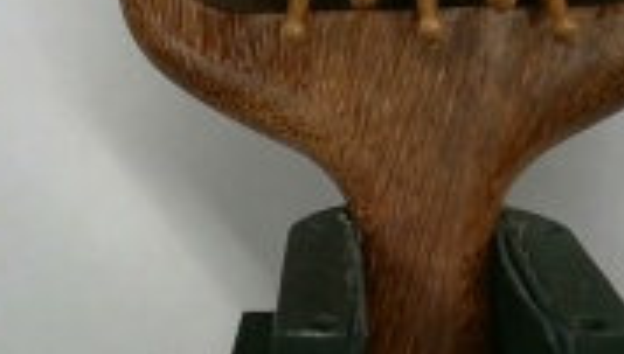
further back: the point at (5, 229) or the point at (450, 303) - The point at (5, 229)
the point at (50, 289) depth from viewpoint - 137 millimetres
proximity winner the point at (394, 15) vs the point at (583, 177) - The point at (394, 15)
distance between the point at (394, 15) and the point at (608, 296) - 41 millimetres
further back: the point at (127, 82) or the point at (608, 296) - The point at (127, 82)
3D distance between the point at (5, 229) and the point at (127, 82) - 36 millimetres
